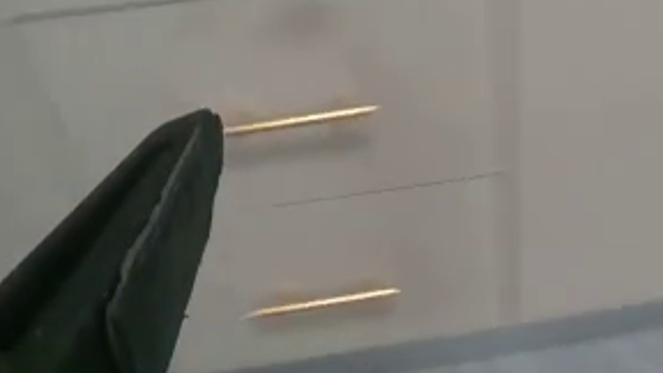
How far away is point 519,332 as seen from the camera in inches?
38.72

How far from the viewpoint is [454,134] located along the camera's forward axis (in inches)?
29.14

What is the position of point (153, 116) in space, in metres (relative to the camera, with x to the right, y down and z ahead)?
(-0.157, -0.065, 0.709)

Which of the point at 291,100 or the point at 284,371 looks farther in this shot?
the point at 284,371

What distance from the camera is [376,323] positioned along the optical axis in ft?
2.988

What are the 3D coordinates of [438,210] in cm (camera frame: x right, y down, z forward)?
(11.7, 2.6, 80.0)

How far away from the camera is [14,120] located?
70.7 cm

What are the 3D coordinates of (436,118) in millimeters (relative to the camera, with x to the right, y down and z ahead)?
(104, -67, 727)

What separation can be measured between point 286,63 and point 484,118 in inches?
7.94

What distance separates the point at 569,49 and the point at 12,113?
0.506 metres

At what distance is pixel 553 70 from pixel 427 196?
0.622 ft

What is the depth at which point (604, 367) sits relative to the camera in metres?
0.929

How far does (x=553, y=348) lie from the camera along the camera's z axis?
96.6cm

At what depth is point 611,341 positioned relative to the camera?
3.138 ft

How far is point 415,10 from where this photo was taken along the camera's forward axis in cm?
65.3

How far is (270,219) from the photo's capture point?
79.5 centimetres

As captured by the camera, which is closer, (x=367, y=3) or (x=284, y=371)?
(x=367, y=3)

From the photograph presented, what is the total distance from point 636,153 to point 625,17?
171mm

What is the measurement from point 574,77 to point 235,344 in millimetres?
499

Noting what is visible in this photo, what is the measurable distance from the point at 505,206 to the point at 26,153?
472 millimetres
